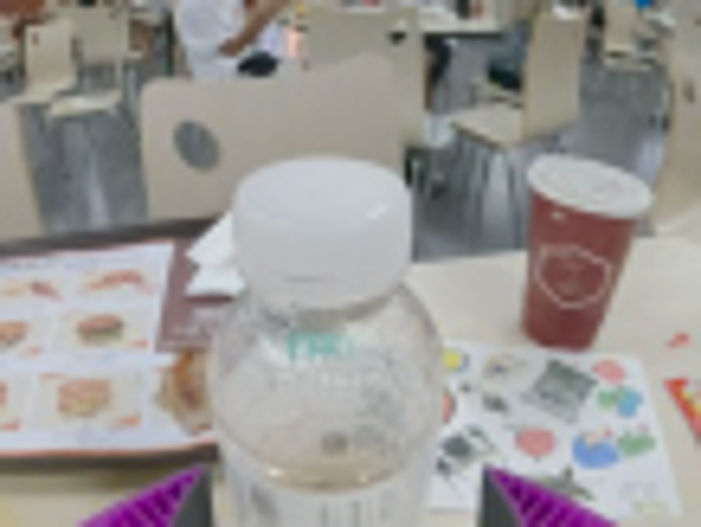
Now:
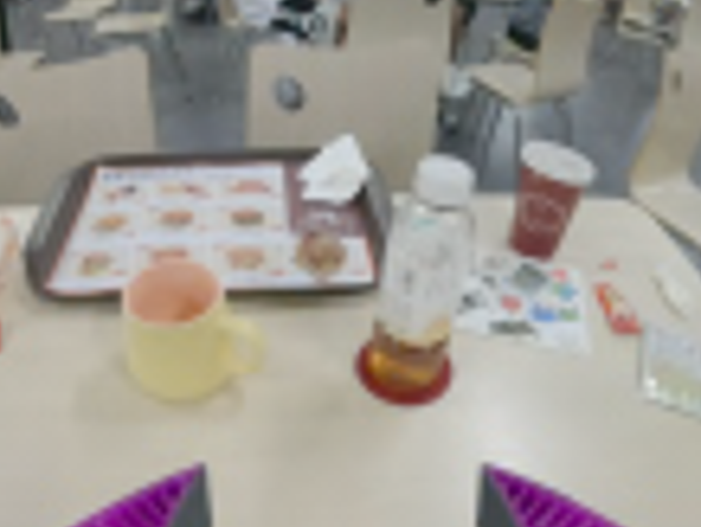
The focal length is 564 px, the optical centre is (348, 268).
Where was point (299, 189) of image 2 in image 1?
[185, 278]
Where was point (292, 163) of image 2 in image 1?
[185, 239]
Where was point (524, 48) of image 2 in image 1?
[507, 87]
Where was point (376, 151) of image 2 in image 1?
hidden
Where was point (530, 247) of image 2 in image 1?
[557, 332]
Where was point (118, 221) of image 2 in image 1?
out of view
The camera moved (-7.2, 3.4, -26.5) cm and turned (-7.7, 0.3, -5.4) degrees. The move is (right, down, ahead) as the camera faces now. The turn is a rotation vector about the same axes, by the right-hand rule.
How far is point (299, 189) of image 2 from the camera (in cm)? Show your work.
Match in image 1: (185, 278)
Lens distortion: small
Without the rotation = (185, 278) rotated by (7.7, -0.3, 5.4) degrees = (184, 186)
Disparity in x = 184 − 299 = -115 px
Pixels from centre = 184 − 348 = -164 px
Depth = (focal length × move right − pixels from centre × move ahead) / disparity = (564 × (-7.2) − (-164) × (-26.5)) / (-115) = (-4060.8 − 4346) / (-115) = -8406.8 / (-115) = 73.1 cm
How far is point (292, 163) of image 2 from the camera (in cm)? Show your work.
Match in image 1: (185, 239)
Lens distortion: small
Without the rotation = (185, 239) rotated by (7.7, -0.3, 5.4) degrees = (186, 146)
Disparity in x = 186 − 292 = -106 px
Pixels from centre = 186 − 348 = -162 px
Depth = (focal length × move right − pixels from centre × move ahead) / disparity = (564 × (-7.2) − (-162) × (-26.5)) / (-106) = (-4060.8 − 4293) / (-106) = -8353.8 / (-106) = 78.8 cm
